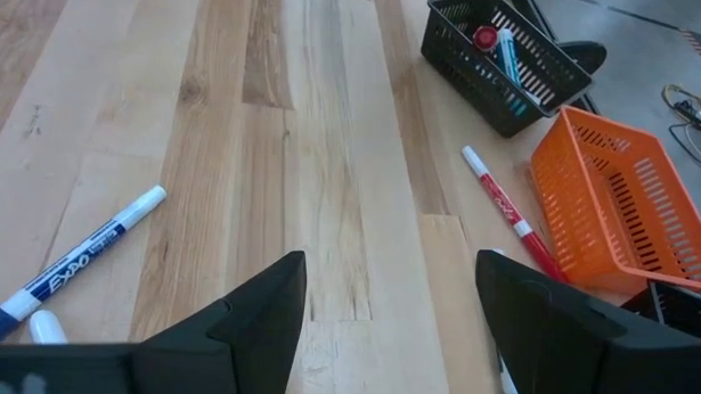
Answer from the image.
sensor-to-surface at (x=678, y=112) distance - 253.2 cm
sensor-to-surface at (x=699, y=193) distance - 207.9 cm
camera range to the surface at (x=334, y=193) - 26.5 cm
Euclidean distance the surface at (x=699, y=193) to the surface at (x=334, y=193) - 271.2 cm
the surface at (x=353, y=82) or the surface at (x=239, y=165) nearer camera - the surface at (x=239, y=165)
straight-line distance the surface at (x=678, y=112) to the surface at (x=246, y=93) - 330.6 cm
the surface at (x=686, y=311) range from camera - 25.5 cm
